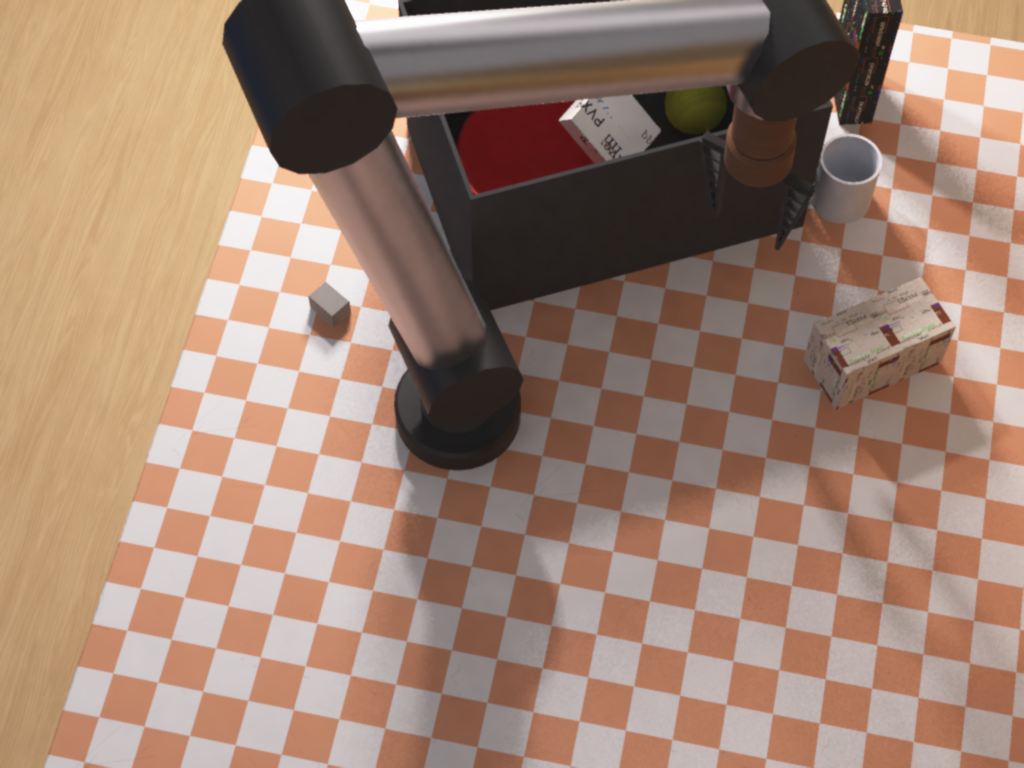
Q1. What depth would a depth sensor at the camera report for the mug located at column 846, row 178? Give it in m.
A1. 2.13

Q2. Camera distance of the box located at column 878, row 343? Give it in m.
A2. 1.94

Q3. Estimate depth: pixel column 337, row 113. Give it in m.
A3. 1.38

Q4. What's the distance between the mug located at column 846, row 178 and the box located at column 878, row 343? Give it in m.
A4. 0.26

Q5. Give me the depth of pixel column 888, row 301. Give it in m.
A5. 1.96

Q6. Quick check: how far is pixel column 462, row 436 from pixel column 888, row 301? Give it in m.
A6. 0.46

